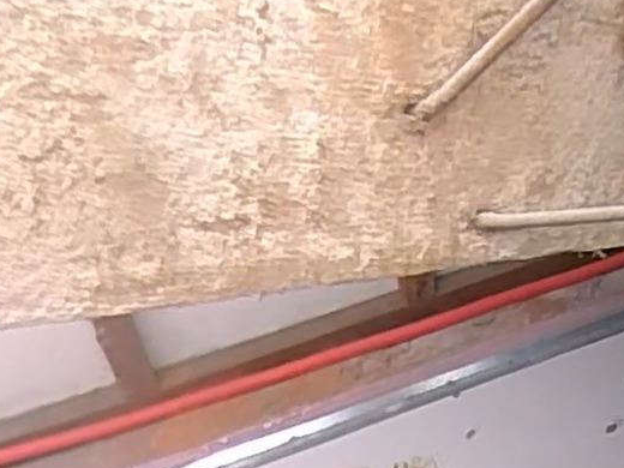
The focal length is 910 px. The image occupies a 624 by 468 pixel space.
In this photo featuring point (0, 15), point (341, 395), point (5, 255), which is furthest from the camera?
point (341, 395)

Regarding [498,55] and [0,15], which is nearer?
[0,15]

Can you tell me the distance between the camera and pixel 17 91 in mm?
247

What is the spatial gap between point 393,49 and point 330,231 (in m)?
0.062

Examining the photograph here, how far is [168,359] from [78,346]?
14.8cm

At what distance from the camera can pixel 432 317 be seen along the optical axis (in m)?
1.385

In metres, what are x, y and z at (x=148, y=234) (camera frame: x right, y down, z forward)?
(-0.047, 0.001, 0.277)

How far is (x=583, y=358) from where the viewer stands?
52.93 inches

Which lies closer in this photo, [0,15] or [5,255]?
[0,15]

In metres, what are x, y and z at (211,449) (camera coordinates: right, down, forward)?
(-0.144, 0.313, 1.321)

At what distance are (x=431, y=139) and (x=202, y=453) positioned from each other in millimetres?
1109

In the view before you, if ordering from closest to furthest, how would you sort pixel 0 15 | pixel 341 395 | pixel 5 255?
1. pixel 0 15
2. pixel 5 255
3. pixel 341 395

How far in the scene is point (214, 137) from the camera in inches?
10.50

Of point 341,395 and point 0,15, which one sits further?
point 341,395

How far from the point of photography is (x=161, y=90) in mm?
255

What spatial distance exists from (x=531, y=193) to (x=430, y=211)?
0.038m

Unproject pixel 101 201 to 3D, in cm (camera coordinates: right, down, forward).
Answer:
(-5.8, -0.8, 26.7)

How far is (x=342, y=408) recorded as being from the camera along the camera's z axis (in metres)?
1.343

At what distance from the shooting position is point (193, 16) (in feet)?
0.812

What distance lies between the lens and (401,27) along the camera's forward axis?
0.866ft

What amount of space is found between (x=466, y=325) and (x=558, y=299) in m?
0.153

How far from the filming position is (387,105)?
0.277 meters
